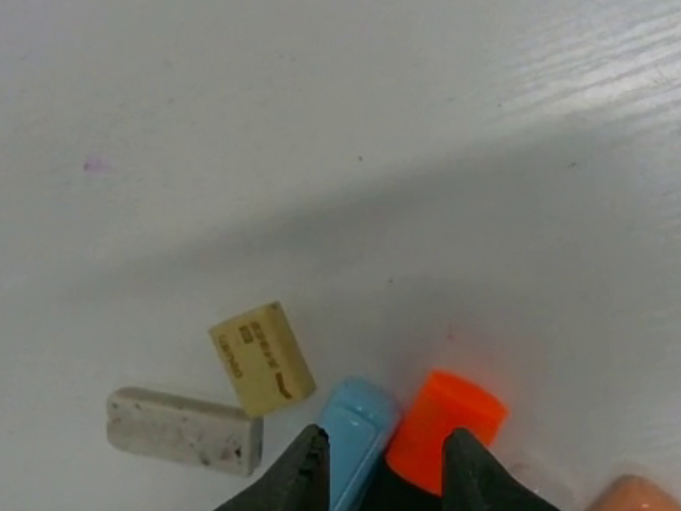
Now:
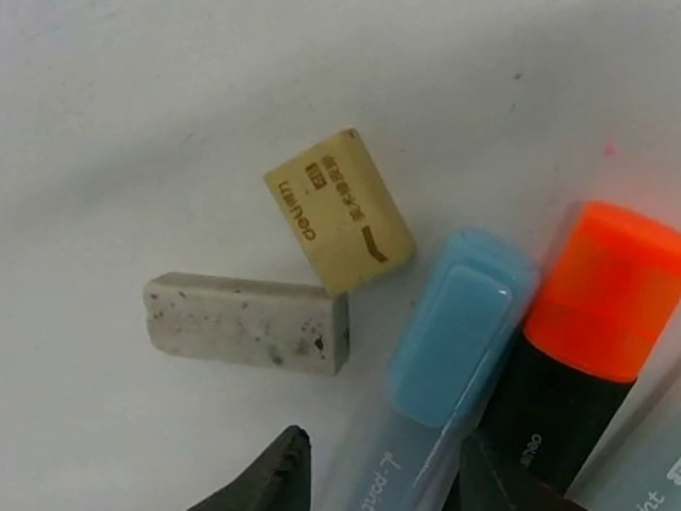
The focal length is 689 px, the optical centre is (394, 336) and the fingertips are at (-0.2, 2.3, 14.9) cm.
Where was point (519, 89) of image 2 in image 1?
[392, 289]
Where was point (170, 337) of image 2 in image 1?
[123, 437]
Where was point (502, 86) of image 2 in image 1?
[380, 285]
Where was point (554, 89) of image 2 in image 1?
[415, 292]
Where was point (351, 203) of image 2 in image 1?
[269, 355]
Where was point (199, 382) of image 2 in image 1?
[141, 475]
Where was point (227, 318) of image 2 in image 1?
[170, 427]
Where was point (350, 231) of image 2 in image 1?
[267, 374]
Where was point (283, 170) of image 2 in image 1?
[223, 326]
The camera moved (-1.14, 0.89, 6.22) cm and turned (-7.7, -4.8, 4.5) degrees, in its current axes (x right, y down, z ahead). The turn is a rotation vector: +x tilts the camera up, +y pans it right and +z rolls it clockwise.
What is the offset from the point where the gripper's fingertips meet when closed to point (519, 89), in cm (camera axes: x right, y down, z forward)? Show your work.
Same point in image 1: (392, 289)
Lens distortion: small
Without the rotation = (392, 289) rotated by (7.7, 4.8, -4.5) degrees = (443, 192)
Disparity in y = 192 - 89 = 103 px
Pixels from centre = 192 - 336 = -144 px
Depth = (focal length * move down - pixels from centre * move ahead) / disparity = (689 * 0.89 - (-144) * 6.22) / 103 = (613.21 - (-895.68)) / 103 = 1508.89 / 103 = 14.6 cm
Right of the camera = (x - centre x) * depth / focal length = (519 - 394) * 14.6 / 689 = 2.6 cm
Down from the camera = (y - centre y) * depth / focal length = (89 - 336) * 14.6 / 689 = -5.2 cm
From the fingertips = (right, down, depth) - fingertips = (2.6, -5.2, 14.6) - (-0.2, 2.3, 14.9) = (2.8, -7.5, -0.3) cm
If I closed now, would that point be between the fingertips? no
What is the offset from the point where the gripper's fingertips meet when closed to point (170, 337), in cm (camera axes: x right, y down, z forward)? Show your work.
Same point in image 1: (123, 437)
Lens distortion: small
Without the rotation = (123, 437) rotated by (7.7, 4.8, -4.5) degrees = (195, 360)
Disparity in x = 195 - 170 = 25 px
Pixels from centre = 195 - 394 = -199 px
Depth = (focal length * move right - pixels from centre * move ahead) / disparity = (689 * (-1.14) - (-199) * 6.22) / 25 = (-785.46 - (-1237.78)) / 25 = 452.32 / 25 = 18.1 cm
Right of the camera = (x - centre x) * depth / focal length = (170 - 394) * 18.1 / 689 = -5.9 cm
Down from the camera = (y - centre y) * depth / focal length = (337 - 336) * 18.1 / 689 = 0.0 cm
From the fingertips = (right, down, depth) - fingertips = (-5.9, 0.0, 18.1) - (-0.2, 2.3, 14.9) = (-5.7, -2.3, 3.2) cm
If I closed now, would that point be between the fingertips? no
